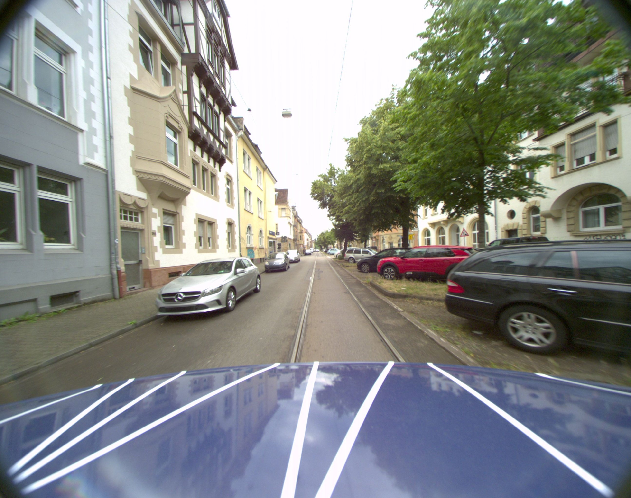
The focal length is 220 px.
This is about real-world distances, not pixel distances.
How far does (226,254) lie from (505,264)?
15.9m

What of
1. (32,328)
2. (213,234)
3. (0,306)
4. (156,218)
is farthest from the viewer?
(213,234)

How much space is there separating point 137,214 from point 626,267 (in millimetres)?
12232

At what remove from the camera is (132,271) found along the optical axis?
846cm

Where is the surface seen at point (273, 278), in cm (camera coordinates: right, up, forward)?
(-264, -166, 1353)

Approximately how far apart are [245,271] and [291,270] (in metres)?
10.4

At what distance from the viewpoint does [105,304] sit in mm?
6863

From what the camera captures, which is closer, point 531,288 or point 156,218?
point 531,288

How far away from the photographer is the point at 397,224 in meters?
12.8

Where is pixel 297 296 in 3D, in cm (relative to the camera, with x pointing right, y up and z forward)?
(-69, -163, 794)

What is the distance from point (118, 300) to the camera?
23.6ft

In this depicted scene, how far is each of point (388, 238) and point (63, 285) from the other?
49261mm

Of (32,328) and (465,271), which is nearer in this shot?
(465,271)

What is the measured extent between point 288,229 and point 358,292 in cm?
4219

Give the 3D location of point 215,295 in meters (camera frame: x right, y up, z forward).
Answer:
(-2.53, -1.10, 5.52)

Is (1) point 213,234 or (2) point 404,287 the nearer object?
(2) point 404,287

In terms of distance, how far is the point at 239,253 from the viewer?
1876 cm

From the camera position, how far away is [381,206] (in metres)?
11.3

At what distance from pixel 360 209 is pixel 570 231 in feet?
42.8

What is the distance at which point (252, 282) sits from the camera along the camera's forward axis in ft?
26.1

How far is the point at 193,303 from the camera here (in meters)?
5.08

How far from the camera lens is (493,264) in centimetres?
332

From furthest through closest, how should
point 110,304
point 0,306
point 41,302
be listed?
point 110,304, point 41,302, point 0,306
